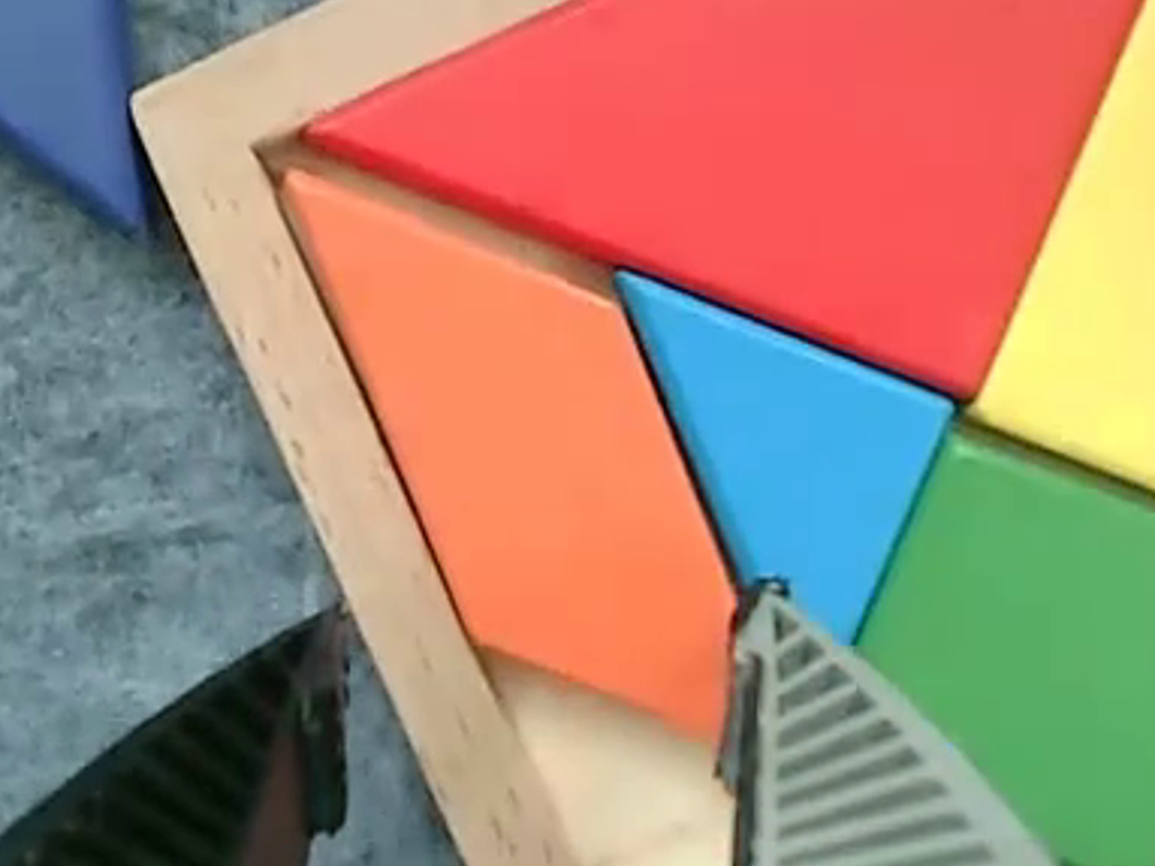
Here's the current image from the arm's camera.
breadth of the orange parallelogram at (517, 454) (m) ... 0.025
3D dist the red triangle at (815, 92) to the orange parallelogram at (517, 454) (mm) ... 43
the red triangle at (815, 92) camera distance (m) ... 0.125
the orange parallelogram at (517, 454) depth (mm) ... 129
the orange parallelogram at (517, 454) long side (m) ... 0.053
